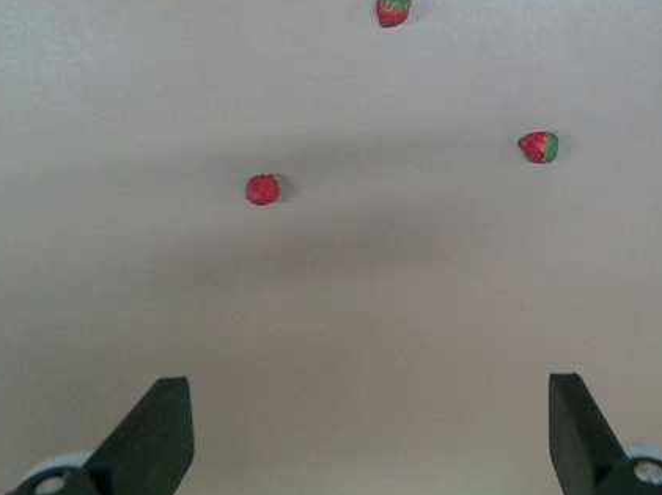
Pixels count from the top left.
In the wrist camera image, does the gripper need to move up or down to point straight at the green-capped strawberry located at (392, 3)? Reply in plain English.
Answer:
To point straight at the green-capped strawberry located at (392, 3), the robot's hand shifts in its camera picture up.
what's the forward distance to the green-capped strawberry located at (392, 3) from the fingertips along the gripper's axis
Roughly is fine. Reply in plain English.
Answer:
Moving straight along its axis, the tool tip reaches the level of the green-capped strawberry located at (392, 3) after 418 mm.
